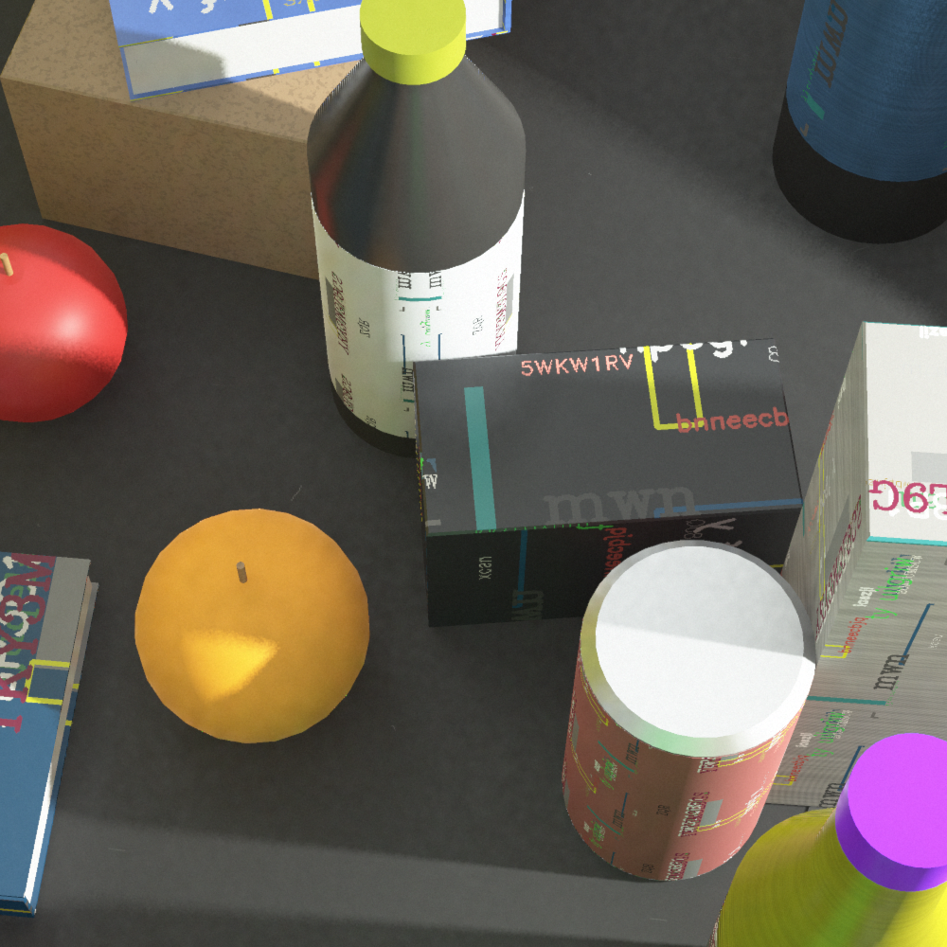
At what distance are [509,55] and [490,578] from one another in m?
0.251

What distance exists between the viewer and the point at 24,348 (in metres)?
0.700

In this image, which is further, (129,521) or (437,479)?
(129,521)

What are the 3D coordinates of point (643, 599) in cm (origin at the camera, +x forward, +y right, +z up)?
(58.5, 4.8, -3.6)

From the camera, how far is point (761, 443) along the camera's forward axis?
666 millimetres

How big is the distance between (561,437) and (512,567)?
46 millimetres

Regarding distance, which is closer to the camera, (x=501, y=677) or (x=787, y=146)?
(x=501, y=677)

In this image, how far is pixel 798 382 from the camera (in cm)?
76.0

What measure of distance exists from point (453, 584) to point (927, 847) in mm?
269

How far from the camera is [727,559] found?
591 mm

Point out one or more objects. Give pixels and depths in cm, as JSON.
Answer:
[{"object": "box", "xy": [594, 469], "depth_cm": 66.1}]

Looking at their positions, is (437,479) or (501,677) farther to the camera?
(501,677)

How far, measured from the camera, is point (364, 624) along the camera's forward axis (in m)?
0.666

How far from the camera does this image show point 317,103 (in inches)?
28.01

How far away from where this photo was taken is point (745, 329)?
0.771 meters

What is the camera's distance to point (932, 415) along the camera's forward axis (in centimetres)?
52.6

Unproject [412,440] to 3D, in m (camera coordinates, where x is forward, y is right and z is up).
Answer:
(0.733, -0.022, 0.012)

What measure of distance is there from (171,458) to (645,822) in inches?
8.99
